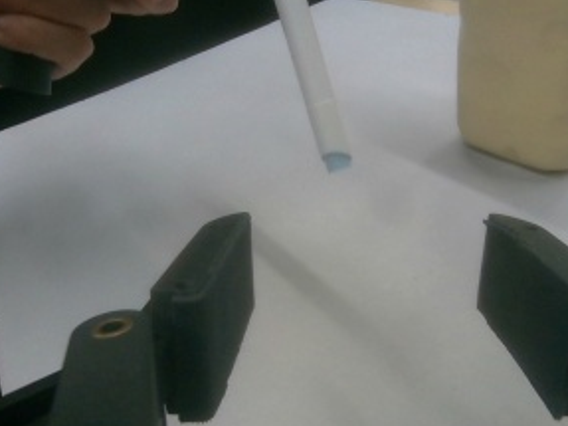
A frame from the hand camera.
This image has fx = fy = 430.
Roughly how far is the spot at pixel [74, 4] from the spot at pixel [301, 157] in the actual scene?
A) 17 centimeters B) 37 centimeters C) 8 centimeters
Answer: A
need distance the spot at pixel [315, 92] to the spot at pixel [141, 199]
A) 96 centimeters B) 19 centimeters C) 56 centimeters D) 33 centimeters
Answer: B
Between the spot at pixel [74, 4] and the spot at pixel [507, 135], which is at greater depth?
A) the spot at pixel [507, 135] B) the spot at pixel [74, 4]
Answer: A
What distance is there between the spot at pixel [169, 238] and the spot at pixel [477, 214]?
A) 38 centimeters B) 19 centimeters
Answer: B
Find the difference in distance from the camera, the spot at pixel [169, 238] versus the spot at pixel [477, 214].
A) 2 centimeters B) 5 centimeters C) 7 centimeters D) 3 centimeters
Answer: B
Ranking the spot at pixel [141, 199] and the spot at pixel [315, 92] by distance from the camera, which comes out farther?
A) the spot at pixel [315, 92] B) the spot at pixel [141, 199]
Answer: B
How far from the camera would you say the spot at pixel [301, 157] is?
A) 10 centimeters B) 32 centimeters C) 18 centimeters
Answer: B
